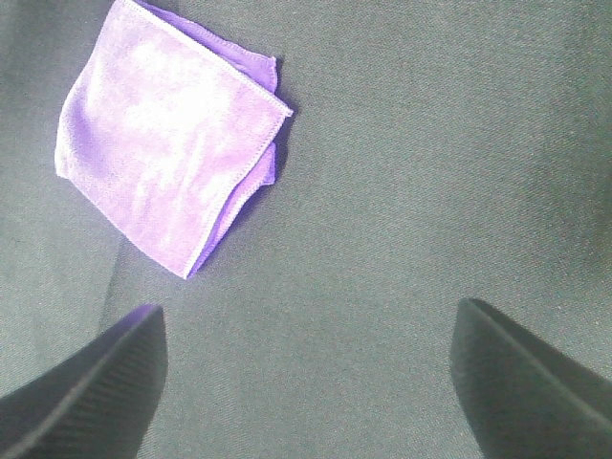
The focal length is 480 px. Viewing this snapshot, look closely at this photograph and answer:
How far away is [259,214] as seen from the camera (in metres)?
0.37

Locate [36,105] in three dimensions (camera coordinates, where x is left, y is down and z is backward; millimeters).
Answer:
(229, -91, -410)

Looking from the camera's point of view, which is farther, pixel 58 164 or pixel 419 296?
pixel 58 164

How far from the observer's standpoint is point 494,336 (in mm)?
98

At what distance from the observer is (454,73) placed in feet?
1.09

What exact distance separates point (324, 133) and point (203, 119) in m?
0.09

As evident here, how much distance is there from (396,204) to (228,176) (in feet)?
0.41

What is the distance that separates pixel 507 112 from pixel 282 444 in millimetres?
294

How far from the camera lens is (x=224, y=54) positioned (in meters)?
0.36

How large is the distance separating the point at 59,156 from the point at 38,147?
3.3cm

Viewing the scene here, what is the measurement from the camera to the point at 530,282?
0.33m

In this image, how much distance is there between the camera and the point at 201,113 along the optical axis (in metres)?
0.36

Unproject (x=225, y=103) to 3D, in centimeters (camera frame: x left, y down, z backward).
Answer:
(6.0, -8.1, -35.7)

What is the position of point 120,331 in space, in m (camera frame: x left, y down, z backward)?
(0.038, 0.024, -0.097)

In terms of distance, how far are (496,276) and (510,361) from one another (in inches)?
10.07

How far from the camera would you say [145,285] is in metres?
0.39

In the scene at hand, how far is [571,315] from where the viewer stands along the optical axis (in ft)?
1.05

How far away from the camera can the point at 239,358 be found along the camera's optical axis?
37.7 centimetres

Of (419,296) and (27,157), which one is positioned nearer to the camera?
(419,296)

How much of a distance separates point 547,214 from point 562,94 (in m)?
0.08

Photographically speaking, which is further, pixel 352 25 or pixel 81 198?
pixel 81 198
